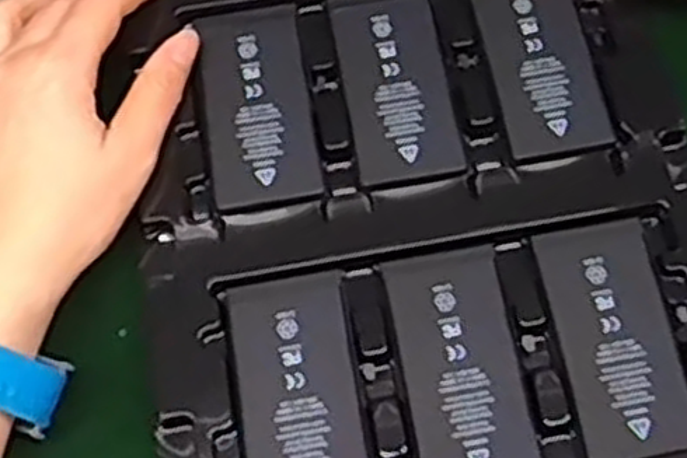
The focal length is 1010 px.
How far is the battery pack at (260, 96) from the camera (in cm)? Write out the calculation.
Edges: (238, 12), (271, 206)
Actual size ≈ 8.0 cm
Apparent size = √((271 − 238)² + (206 − 12)²) = 197 px
Depth = focal length × actual size ÷ apparent size = 1010 × 8.0 ÷ 197 = 41.0 cm
